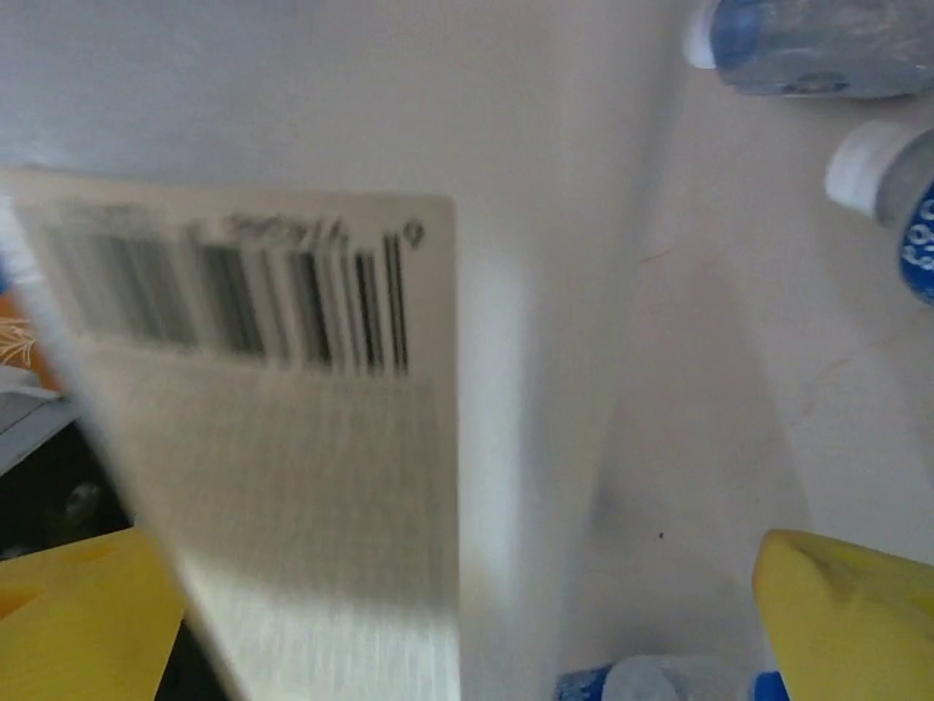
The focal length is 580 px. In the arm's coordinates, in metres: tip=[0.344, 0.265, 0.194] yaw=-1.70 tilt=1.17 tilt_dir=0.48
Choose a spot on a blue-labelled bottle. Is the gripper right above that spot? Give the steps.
Blue-labelled bottle: at (769, 47)
Going straight down, the gripper lands at: (895, 572)
Error right in the picture ≈ 0.019 m, after correcting for the viewing angle (in raw pixels, the point is left of the landing spot)
Error up in the picture ≈ 0.194 m
Picture right, in the arm's axes = (cos(yaw), sin(yaw)) = (cos(-1.70), sin(-1.70)) = (-0.129, -0.992)
Picture up, in the arm's axes = (-sin(yaw), cos(yaw)) = (0.992, -0.129)
Move = error right · picture right + error up · picture up = 0.019 · (-0.129, -0.992) + 0.194 · (0.992, -0.129) = (0.190, -0.044) m
Target = tip + move = (0.344, 0.265) + (0.190, -0.044) = (0.534, 0.221) m
Distance to move = √(0.190² + (-0.044)²) = 0.195 m
Lined up (within 0.02 m)? 0.195 ≥ 0.02, so no
